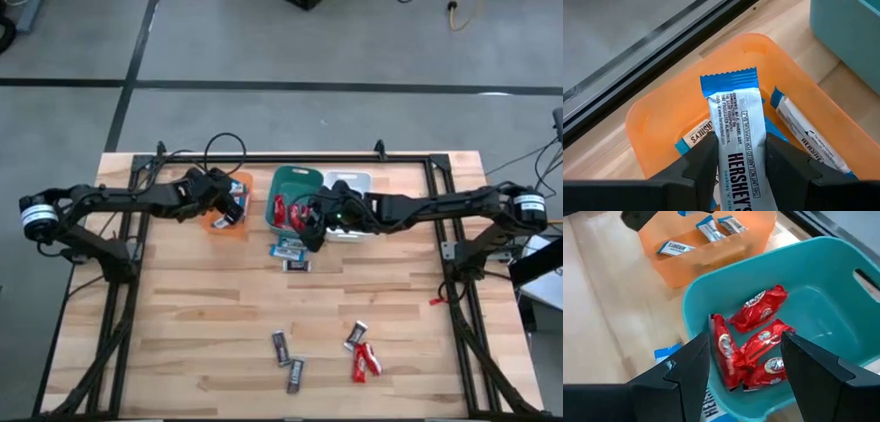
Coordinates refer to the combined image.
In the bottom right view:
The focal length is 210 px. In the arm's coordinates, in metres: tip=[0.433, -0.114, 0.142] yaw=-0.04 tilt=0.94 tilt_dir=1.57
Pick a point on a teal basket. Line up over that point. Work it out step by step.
Teal basket: at (846, 315)
Spot straight below the gripper: (749, 394)
Offset right in the image ≈ 0.128 m
Offset up in the image ≈ 0.091 m
Image right, in the arm's axes = (cos(yaw), sin(yaw)) = (cos(-0.04), sin(-0.04)) = (0.999, -0.040)
Image up, in the arm's axes = (-sin(yaw), cos(yaw)) = (0.040, 0.999)
Move = offset right * image right + offset up * image up = 0.128 * (0.999, -0.040) + 0.091 * (0.040, 0.999) = (0.132, 0.086) m
Goal = tip + move = (0.433, -0.114) + (0.132, 0.086) = (0.565, -0.028) m
Length of the move = sqrt(0.132^2 + 0.086^2) = 0.158 m
Lined up already (within 0.02 m)? 0.158 >= 0.02, so no
